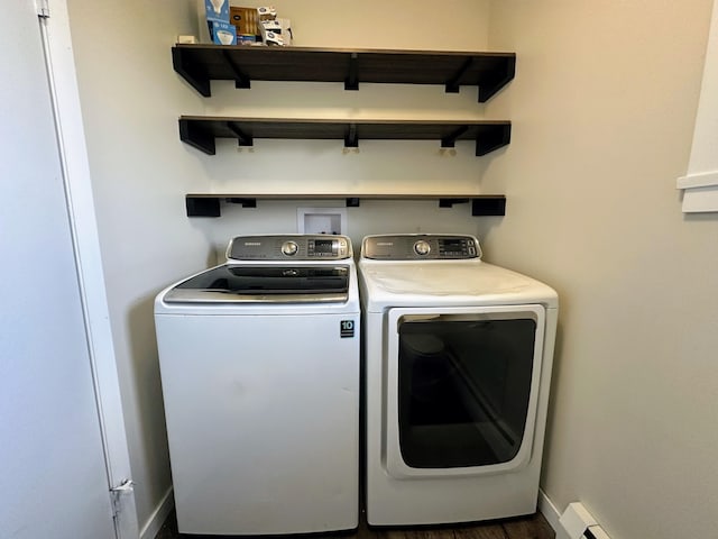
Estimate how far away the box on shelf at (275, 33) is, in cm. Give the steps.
Edges: (259, 32), (291, 32)
Physical size ≈ 15.1 cm
Size in the image = 291 - 259 = 32 px
Focal length ≈ 310 px
Depth = focal length * physical size / size in the image = 310 * 15.1 / 32 = 146.3 cm
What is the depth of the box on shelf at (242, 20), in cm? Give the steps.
Edges: (244, 7), (244, 35)
Physical size ≈ 14.3 cm
Size in the image = 35 - 7 = 28 px
Depth = focal length * physical size / size in the image = 310 * 14.3 / 28 = 158.3 cm
